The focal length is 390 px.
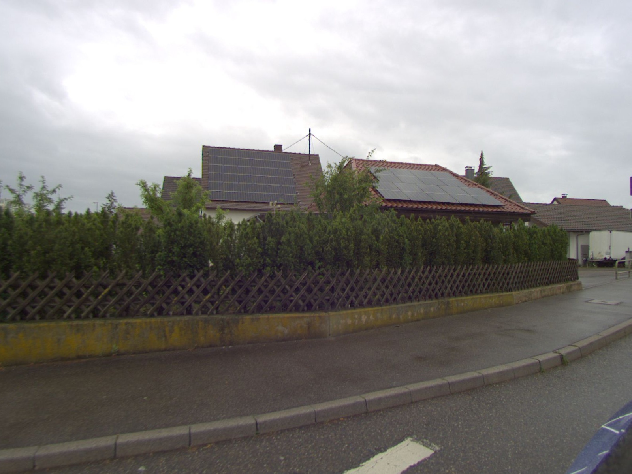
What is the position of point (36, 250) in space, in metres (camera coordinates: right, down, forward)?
(-3.23, 0.15, 4.41)

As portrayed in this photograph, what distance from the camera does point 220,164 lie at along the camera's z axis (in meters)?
28.6

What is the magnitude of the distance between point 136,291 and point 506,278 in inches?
287

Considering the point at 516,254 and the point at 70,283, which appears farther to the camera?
the point at 516,254

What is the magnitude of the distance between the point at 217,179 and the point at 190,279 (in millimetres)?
23764

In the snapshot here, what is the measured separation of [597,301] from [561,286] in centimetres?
154

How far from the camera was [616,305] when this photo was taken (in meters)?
8.55

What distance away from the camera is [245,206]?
87.6 feet

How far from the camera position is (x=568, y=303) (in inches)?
344

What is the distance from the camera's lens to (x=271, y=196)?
91.6ft

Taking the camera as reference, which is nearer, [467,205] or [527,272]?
[527,272]

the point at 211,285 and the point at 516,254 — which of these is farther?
the point at 516,254

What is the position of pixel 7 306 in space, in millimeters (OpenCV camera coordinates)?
(-3545, 767, 4368)

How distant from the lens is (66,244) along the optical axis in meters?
4.77

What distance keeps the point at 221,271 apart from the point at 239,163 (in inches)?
986

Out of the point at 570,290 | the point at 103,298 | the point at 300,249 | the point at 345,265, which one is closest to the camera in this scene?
the point at 103,298

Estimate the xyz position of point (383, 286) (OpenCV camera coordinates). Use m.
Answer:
(1.19, 0.83, 6.97)

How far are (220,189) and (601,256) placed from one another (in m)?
26.6

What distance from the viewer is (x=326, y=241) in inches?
239

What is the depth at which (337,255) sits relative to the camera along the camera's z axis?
627cm

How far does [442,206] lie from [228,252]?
1121cm

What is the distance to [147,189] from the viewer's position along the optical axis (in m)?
9.38

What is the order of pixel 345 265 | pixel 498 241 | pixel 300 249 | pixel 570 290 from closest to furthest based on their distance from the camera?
pixel 300 249
pixel 345 265
pixel 498 241
pixel 570 290
